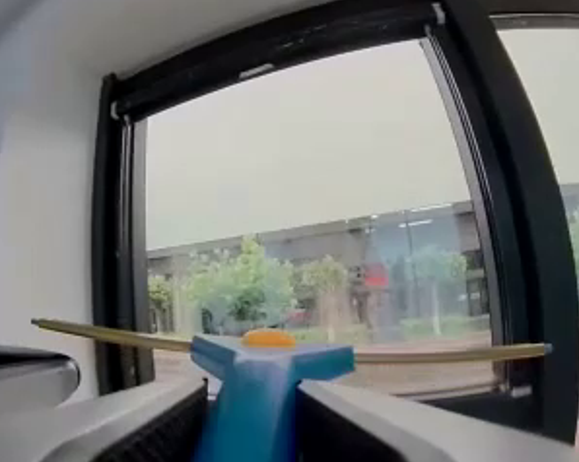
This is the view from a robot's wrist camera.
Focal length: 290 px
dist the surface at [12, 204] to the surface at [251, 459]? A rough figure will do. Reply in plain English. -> Straight line: 67 cm.
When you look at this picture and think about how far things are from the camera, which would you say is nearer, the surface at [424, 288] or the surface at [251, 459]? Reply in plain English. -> Should be the surface at [251, 459].
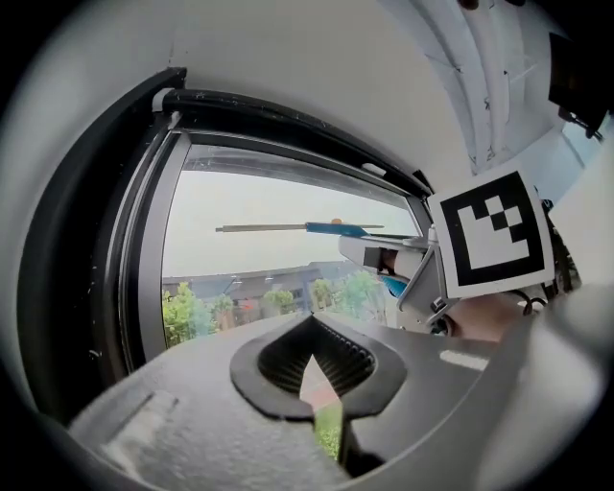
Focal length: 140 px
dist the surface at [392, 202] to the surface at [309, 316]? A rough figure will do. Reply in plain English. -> Straight line: 54 cm.
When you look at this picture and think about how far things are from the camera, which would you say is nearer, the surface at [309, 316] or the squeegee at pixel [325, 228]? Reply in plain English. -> Should be the surface at [309, 316].
